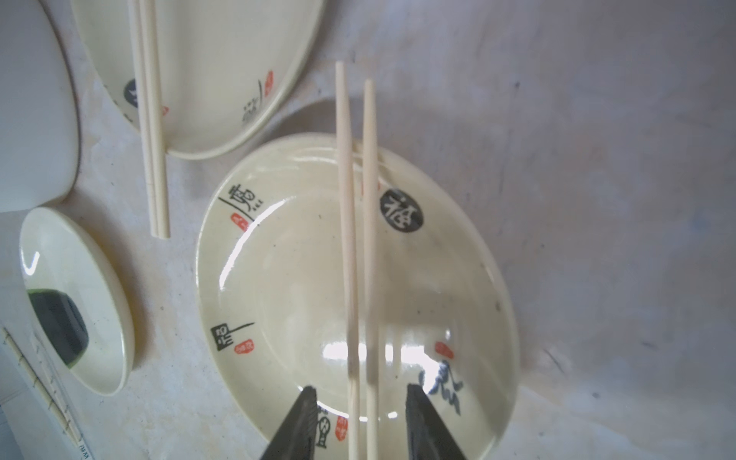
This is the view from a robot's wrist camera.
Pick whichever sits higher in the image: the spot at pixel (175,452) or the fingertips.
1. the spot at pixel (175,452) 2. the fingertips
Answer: 2
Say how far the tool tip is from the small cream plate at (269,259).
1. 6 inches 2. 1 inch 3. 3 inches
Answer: 3
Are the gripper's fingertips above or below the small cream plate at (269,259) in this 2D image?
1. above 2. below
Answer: 2
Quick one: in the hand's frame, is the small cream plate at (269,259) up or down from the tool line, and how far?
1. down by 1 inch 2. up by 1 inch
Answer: 2
